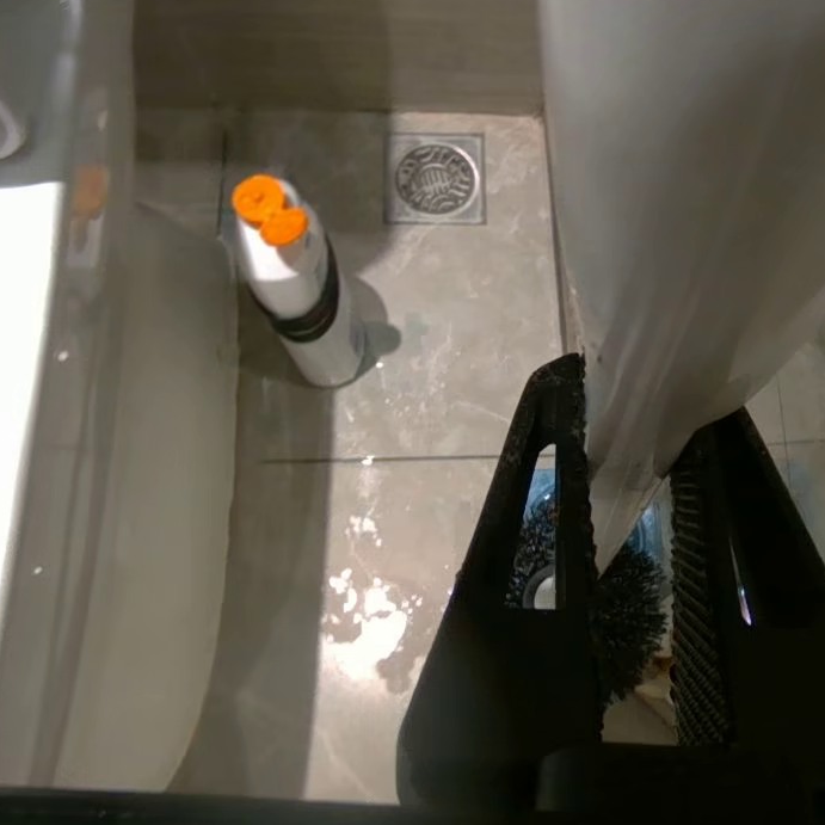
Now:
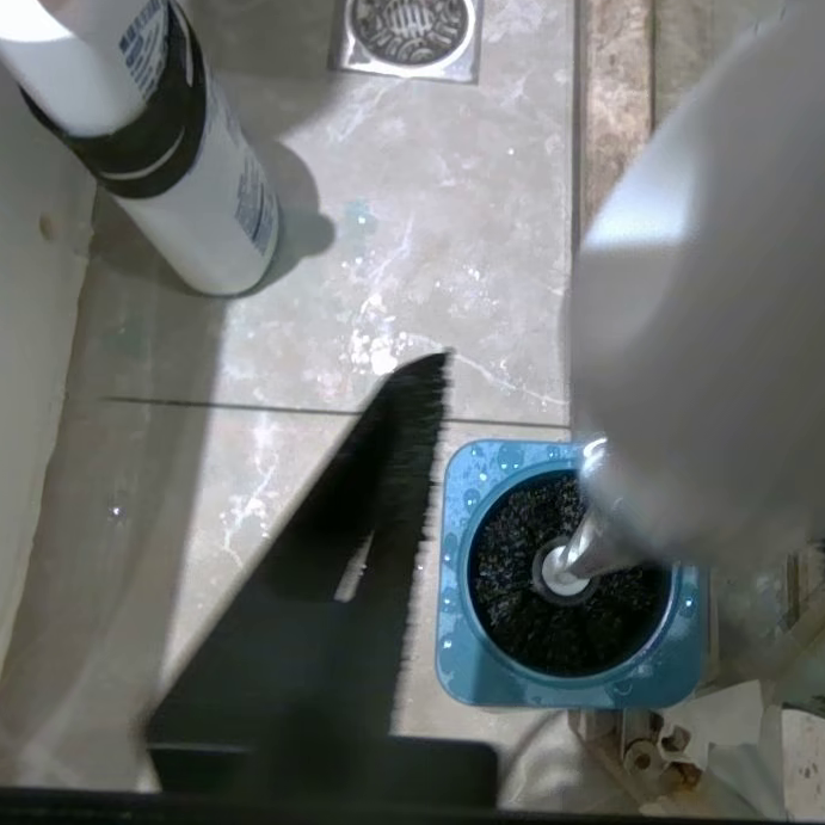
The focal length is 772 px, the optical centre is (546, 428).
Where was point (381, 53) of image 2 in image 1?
[417, 207]
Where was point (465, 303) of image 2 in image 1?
[493, 378]
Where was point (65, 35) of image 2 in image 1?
[293, 274]
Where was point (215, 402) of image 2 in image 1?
[333, 458]
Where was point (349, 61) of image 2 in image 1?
[397, 216]
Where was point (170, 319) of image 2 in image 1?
[298, 405]
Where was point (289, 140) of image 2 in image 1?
[363, 275]
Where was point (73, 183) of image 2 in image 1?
[228, 320]
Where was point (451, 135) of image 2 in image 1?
[471, 262]
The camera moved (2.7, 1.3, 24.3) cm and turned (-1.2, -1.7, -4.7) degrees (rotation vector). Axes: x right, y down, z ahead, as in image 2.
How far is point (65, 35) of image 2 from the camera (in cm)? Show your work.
In image 1: (293, 274)
Lens distortion: small
Corrected for the turn = (293, 274) rotated by (1.2, 1.7, 4.7) degrees = (331, 239)
Parallax in x = 331 − 65 = 266 px
Pixels from centre = 331 − 546 = -215 px
Depth = (focal length × move right − pixels from centre × move ahead) ÷ parallax = (772 × 2.7 − (-215) × 24.3) ÷ 266 = (2084.4 − (-5224.5)) ÷ 266 = 7308.9 ÷ 266 = 27.5 cm
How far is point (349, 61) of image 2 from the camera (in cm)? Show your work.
In image 1: (397, 216)
Lens distortion: small
Corrected for the turn = (397, 216) rotated by (1.2, 1.7, 4.7) degrees = (438, 189)
Parallax in y = 189 − 61 = 128 px
Pixels from centre = 189 − 428 = -239 px
Depth = (focal length × move down − pixels from centre × move ahead) ÷ parallax = (772 × 1.3 − (-239) × 24.3) ÷ 128 = (1003.6 − (-5807.7)) ÷ 128 = 6811.3 ÷ 128 = 53.2 cm
